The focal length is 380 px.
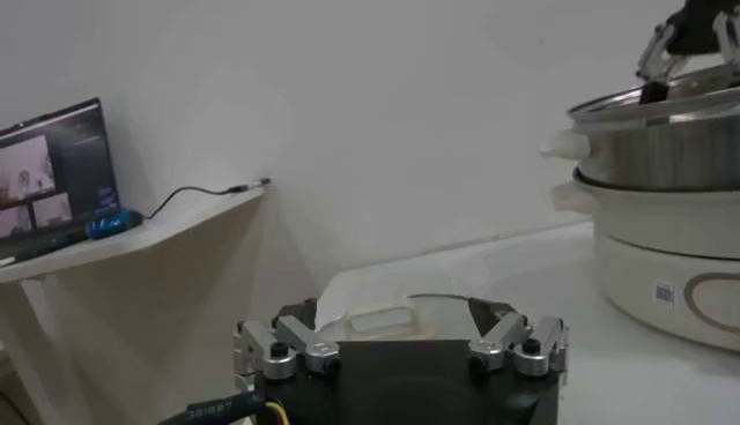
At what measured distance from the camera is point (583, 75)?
61.8cm

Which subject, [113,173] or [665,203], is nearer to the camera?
[665,203]

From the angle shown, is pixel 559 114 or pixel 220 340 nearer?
pixel 559 114

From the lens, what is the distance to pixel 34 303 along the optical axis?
0.948 metres

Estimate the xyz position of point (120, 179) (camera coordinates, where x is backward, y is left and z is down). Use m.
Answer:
(-0.823, 0.553, -0.080)

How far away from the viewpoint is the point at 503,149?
2.204ft

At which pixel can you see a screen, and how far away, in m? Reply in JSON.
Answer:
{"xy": [52, 162], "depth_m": 0.794}

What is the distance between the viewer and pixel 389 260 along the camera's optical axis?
0.761m

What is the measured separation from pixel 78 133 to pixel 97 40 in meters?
0.190

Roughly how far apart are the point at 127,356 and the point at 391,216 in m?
0.759

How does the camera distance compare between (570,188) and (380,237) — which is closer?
(570,188)

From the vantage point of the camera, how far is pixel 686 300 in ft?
1.039

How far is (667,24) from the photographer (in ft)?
1.210

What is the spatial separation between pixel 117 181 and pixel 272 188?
0.365 meters

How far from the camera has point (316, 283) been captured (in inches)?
31.54

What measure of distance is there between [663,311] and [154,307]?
958mm

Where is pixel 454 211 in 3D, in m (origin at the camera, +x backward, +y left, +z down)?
(-0.716, -0.153, -0.008)

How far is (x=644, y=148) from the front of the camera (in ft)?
1.011
